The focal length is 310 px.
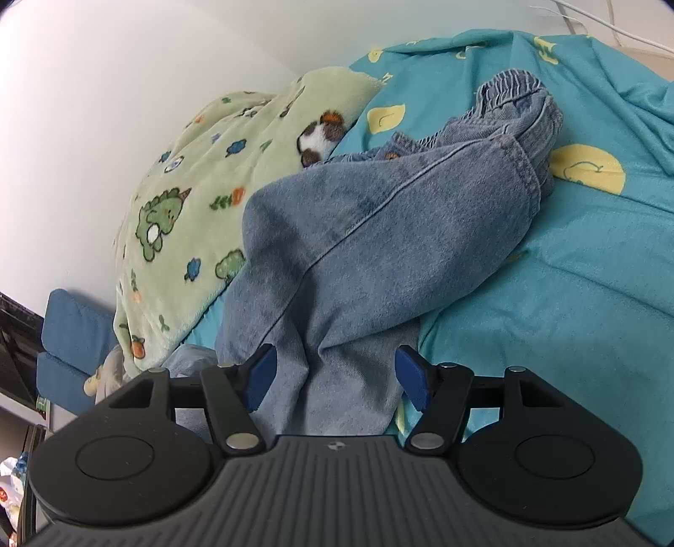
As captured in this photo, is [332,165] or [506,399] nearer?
[506,399]

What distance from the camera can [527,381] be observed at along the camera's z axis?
0.256ft

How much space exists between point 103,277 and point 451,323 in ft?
4.37

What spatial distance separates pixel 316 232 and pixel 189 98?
42.03 inches

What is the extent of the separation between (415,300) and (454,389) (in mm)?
109

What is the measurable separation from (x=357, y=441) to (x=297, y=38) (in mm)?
1021

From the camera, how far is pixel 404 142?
8.38 inches

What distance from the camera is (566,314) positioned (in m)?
0.15

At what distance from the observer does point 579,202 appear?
165 millimetres

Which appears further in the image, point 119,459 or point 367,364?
point 367,364

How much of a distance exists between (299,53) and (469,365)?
104.4 centimetres

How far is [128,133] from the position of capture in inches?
34.25

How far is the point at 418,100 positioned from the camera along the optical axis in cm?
36.0

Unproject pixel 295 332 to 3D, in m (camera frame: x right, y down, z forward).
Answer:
(-0.033, 0.044, 0.243)

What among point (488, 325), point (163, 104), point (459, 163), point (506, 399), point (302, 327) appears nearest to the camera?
point (506, 399)

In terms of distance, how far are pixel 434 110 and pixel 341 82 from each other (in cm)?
20.3

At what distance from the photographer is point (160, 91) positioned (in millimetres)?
855

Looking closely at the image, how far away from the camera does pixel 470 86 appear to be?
292 mm

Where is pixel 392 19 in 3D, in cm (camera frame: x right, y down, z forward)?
(10.8, -50.7, 45.9)

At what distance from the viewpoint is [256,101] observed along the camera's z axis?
89.0 centimetres

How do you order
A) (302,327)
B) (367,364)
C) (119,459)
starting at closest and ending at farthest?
(119,459) < (367,364) < (302,327)

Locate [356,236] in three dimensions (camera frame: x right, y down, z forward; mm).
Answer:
(12, -25, 198)
